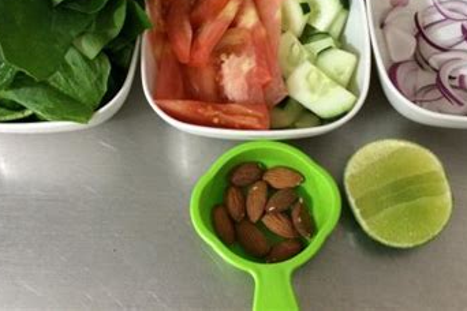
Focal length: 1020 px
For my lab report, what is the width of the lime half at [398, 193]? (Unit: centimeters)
Best guess: 5 centimeters.
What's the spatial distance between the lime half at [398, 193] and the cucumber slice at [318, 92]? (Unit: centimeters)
Around 6 centimeters.
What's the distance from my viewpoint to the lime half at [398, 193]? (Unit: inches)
Estimated at 19 inches.
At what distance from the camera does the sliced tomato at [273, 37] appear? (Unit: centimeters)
Its depth is about 52 centimeters.
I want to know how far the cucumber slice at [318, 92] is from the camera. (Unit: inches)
Somewhere near 20 inches.
